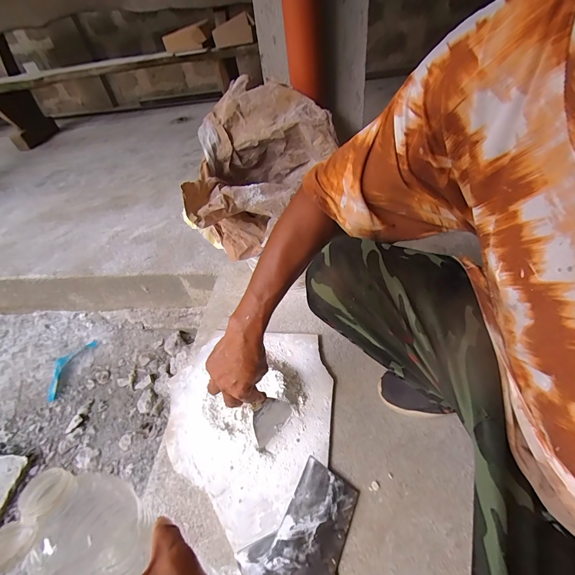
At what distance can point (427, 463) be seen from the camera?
1.814 feet

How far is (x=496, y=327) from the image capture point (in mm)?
347

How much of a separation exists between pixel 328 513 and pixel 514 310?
44.4 cm

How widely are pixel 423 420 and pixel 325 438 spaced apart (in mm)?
194

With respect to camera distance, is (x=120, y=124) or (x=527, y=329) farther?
(x=120, y=124)

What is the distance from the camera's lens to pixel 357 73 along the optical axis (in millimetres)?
780

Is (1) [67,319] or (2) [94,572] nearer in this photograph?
(2) [94,572]

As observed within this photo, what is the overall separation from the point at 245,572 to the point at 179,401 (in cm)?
33.4

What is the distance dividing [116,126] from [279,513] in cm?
269.2

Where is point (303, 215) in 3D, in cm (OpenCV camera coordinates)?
(2.2, -9.8, 42.5)

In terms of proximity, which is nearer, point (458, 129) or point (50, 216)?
point (458, 129)

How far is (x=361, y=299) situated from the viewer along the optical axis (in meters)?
0.362

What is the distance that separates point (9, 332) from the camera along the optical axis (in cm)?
118.4

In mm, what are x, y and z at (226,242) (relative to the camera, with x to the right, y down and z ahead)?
(-140, -104, 715)

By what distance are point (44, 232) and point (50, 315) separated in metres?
0.366

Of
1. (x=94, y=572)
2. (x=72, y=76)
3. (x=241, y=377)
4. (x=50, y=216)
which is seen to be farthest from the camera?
(x=72, y=76)

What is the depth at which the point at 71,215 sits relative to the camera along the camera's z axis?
135.9 cm

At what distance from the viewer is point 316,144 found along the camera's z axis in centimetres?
67.6

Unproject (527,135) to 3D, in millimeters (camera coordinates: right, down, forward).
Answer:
(169, -107, 218)

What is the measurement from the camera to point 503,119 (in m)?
0.232

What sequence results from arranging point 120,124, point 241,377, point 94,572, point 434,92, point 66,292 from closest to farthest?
point 434,92 → point 241,377 → point 94,572 → point 66,292 → point 120,124

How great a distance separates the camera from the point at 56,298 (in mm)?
1144

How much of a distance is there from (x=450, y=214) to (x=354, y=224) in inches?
4.54
